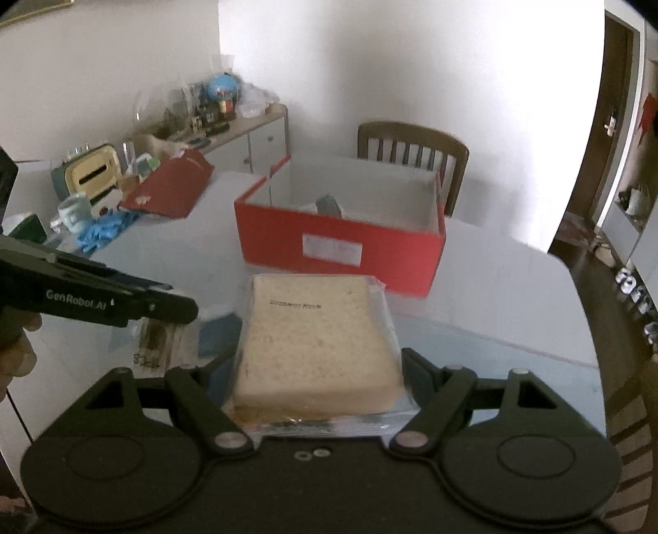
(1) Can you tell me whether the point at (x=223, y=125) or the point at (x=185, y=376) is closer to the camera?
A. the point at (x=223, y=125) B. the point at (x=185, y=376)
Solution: B. the point at (x=185, y=376)
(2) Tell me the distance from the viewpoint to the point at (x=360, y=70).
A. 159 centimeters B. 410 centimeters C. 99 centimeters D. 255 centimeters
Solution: C. 99 centimeters
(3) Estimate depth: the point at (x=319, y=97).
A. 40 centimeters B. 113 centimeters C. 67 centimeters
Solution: B. 113 centimeters
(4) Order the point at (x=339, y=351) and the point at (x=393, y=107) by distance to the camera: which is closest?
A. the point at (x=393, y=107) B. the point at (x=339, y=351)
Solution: B. the point at (x=339, y=351)
